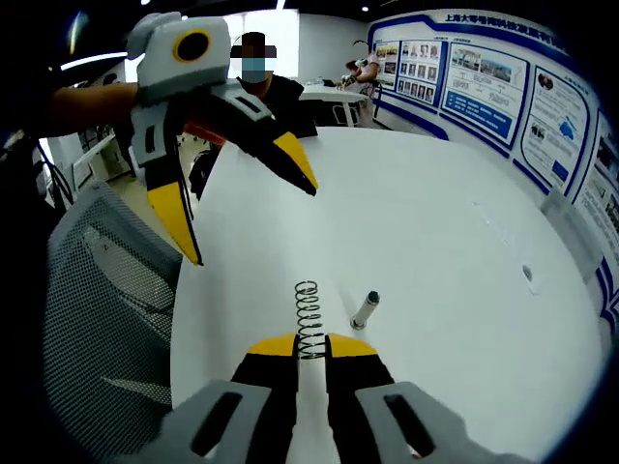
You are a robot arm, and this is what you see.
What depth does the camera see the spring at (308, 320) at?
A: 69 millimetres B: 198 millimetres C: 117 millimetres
B
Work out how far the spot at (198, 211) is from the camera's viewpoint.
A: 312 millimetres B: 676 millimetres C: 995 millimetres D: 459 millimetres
A
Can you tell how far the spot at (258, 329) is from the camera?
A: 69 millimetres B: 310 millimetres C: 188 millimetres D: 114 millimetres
C
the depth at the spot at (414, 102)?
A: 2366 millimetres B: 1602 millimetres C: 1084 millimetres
A
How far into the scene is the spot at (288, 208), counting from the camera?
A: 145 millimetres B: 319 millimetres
B
